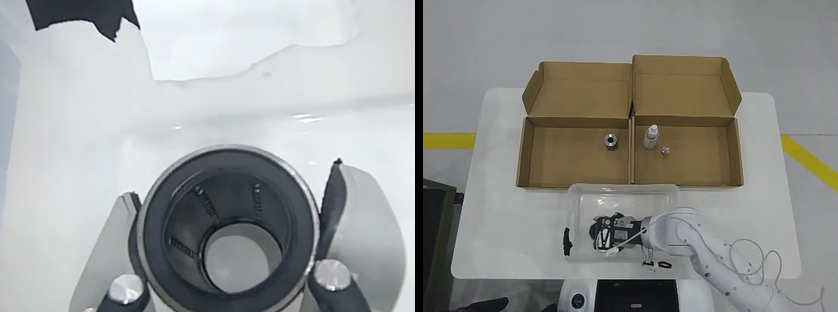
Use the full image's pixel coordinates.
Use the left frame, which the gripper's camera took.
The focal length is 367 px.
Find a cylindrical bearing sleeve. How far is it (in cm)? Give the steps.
Pixel: (224, 302)
Opposite edges: (136, 239), (316, 233)
Size in pixels = sqrt((316 - 136)^2 + (239 - 233)^2) = 180 px
Actual size: about 5.1 cm
Distance = focal length * actual size / size in pixels = 367 * 5.1 / 180 = 10.4 cm
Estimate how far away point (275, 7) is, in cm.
11.9
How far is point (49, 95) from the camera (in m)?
0.141
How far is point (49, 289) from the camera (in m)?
0.145
